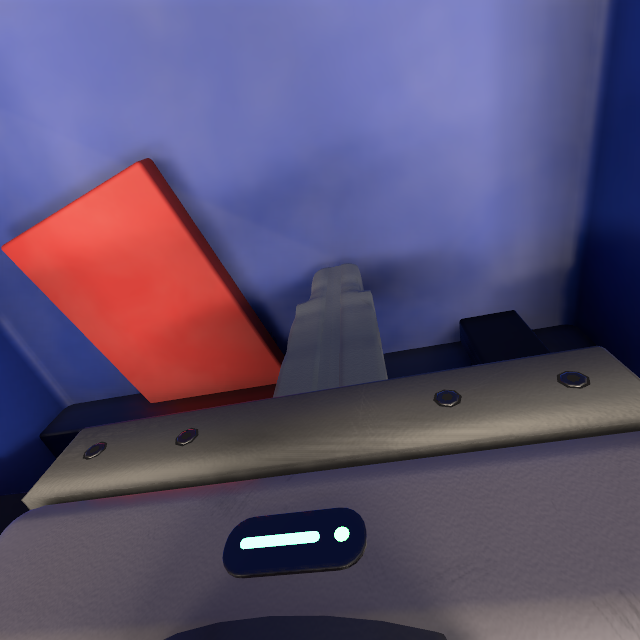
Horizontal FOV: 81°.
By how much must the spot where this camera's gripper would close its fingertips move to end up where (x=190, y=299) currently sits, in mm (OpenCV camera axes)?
(-77, 5, 9)

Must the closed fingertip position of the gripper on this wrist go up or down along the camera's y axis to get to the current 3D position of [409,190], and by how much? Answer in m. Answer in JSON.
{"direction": "up", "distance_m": 0.044}

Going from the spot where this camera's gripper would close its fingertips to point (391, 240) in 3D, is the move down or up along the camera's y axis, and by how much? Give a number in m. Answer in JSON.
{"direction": "up", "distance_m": 0.024}

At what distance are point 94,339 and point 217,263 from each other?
86mm

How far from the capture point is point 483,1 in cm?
13.8

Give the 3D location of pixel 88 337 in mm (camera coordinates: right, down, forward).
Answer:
(-129, 10, 210)

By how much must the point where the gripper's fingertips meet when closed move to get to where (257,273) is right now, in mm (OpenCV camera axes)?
(-43, -9, 14)

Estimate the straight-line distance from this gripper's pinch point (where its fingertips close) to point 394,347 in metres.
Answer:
0.06

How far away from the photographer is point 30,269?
18.9 cm

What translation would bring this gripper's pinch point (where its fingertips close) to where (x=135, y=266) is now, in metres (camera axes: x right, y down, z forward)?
(-0.101, -0.011, 0.001)

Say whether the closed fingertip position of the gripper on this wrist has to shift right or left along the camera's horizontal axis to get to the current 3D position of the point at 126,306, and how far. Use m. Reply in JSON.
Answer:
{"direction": "left", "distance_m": 0.112}

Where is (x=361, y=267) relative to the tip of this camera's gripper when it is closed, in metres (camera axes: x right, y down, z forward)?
(0.011, -0.012, 0.010)

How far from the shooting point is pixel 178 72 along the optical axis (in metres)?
0.15

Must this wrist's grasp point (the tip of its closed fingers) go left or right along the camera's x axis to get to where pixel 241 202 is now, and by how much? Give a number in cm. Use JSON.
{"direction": "left", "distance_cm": 4.8}

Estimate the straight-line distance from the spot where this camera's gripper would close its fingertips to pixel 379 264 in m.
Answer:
0.03

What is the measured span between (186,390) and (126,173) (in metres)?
0.12

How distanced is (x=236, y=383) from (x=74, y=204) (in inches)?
4.77

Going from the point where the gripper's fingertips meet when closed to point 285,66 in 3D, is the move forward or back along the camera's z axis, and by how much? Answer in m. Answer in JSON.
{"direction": "back", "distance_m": 0.034}

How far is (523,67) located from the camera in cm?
14.7

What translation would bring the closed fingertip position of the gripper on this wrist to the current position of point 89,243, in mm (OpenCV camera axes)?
(-120, -21, -5)
